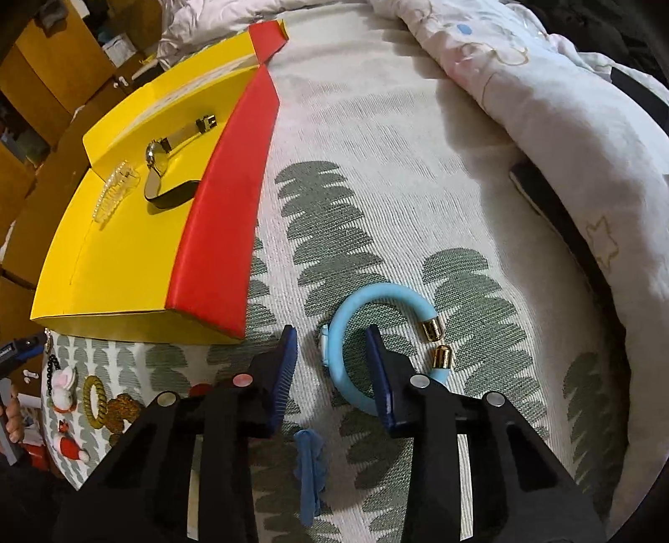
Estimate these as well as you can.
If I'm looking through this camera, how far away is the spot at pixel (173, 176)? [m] Estimated at 0.226 m.
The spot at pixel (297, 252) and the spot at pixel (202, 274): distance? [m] They're about 0.064 m apart.
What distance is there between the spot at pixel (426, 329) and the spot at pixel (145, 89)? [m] Best guess: 0.658 m.
